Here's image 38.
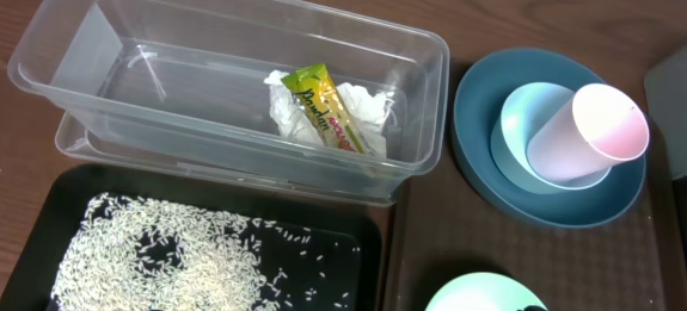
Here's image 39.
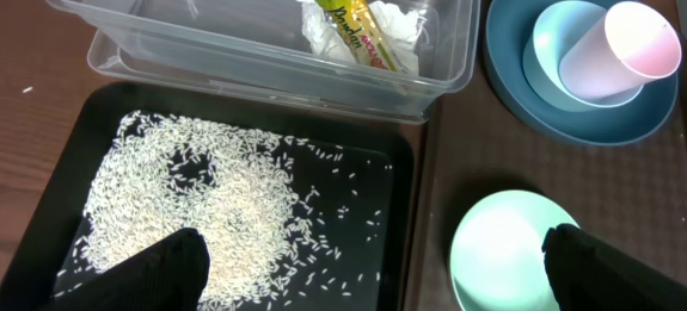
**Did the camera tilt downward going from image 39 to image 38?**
no

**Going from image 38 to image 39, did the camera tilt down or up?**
down

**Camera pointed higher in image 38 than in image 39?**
yes

